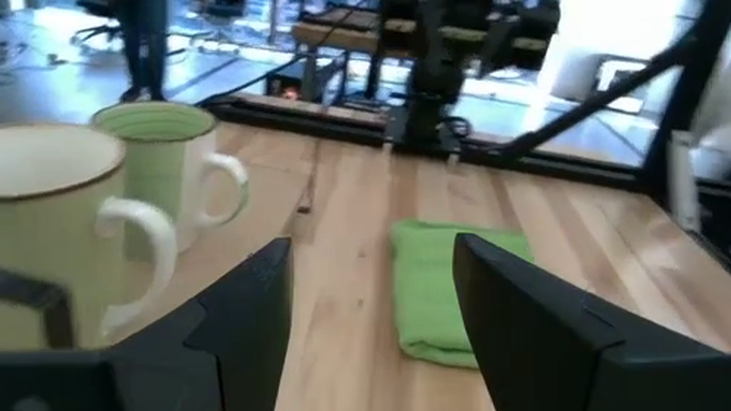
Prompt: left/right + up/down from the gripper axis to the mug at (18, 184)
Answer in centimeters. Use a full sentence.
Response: To center the mug at (18, 184) on the tool axis, the gripper moves 15.5cm left and 2.4cm down.

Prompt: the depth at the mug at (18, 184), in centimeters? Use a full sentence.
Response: The camera sees the mug at (18, 184) at a depth of 22.0cm.

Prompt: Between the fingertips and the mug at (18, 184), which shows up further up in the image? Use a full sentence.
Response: In the image, the mug at (18, 184) appears further up.

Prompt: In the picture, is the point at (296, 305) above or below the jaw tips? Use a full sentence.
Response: The point at (296, 305) appears below the jaw tips in the picture.

